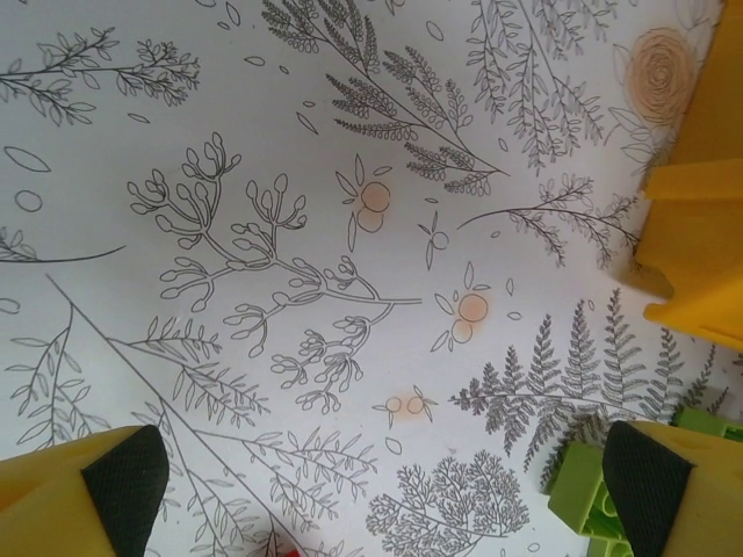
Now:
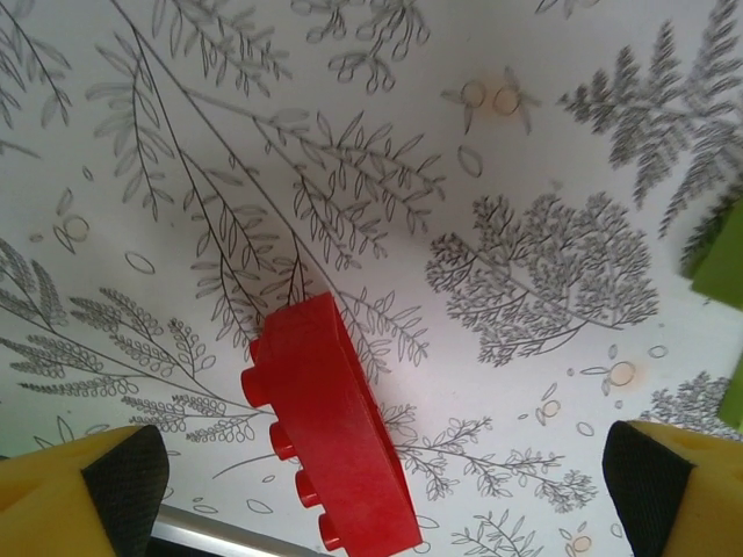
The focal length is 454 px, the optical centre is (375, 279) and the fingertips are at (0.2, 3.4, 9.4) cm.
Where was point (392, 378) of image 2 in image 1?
out of view
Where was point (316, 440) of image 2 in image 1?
out of view
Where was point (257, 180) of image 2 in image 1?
[244, 481]
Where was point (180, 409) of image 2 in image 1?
out of view
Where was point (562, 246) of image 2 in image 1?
[460, 489]
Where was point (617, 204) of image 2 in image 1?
[493, 456]
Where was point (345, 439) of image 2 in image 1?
out of view
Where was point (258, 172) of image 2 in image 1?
[245, 476]
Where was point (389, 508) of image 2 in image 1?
out of view
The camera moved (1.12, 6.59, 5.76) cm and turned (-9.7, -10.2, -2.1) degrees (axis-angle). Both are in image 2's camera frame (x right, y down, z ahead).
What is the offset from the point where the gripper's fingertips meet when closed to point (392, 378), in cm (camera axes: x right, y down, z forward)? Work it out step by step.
Same point in image 1: out of view, so can't triangulate
Depth: about 13.6 cm
Right of the camera = (x - centre x) * depth / focal length = (392 - 375) * 13.6 / 454 = 0.5 cm
Down from the camera = (y - centre y) * depth / focal length = (378 - 279) * 13.6 / 454 = 3.0 cm
From the fingertips = (right, down, depth) - fingertips = (0.5, 3.0, 13.6) - (0.2, 3.4, 9.4) = (0.3, -0.4, 4.2) cm
Between the fingers? no
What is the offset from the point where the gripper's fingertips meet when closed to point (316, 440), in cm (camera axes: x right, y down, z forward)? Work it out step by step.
Same point in image 1: out of view, so can't triangulate
Depth: about 10.2 cm
Right of the camera = (x - centre x) * depth / focal length = (316 - 375) * 10.2 / 454 = -1.3 cm
Down from the camera = (y - centre y) * depth / focal length = (440 - 279) * 10.2 / 454 = 3.6 cm
From the fingertips = (right, down, depth) - fingertips = (-1.3, 3.6, 10.2) - (0.2, 3.4, 9.4) = (-1.5, 0.2, 0.8) cm
Between the fingers? maybe
